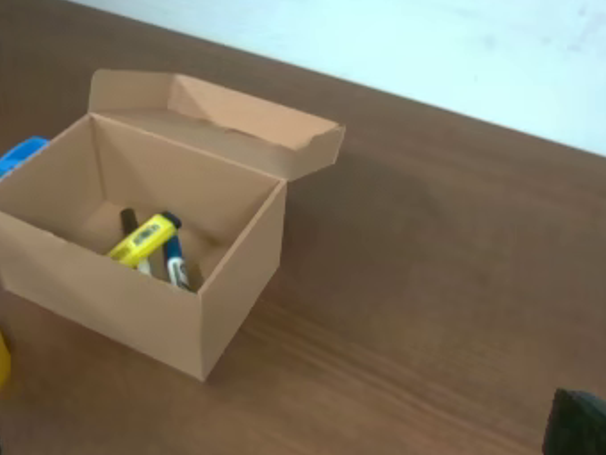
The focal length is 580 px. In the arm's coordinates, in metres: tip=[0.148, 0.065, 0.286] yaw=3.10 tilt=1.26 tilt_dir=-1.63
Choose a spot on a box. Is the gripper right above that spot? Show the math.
Box: at (184, 147)
Where the gripper would land: below the picture
Gap right in the picture ≈ -0.069 m
Gap up in the picture ≈ 0.341 m
Picture right, in the arm's axes = (cos(yaw), sin(yaw)) = (cos(3.10), sin(3.10)) = (-0.999, 0.042)
Picture up, in the arm's axes = (-sin(yaw), cos(yaw)) = (-0.042, -0.999)
Move = gap right * picture right + gap up * picture up = -0.069 * (-0.999, 0.042) + 0.341 * (-0.042, -0.999) = (0.055, -0.344) m
Target = tip + move = (0.148, 0.065) + (0.055, -0.344) = (0.203, -0.279) m
Distance to move = sqrt(0.055^2 + (-0.344)^2) = 0.348 m
Lined up (within 0.02 m)? 0.348 >= 0.02, so no
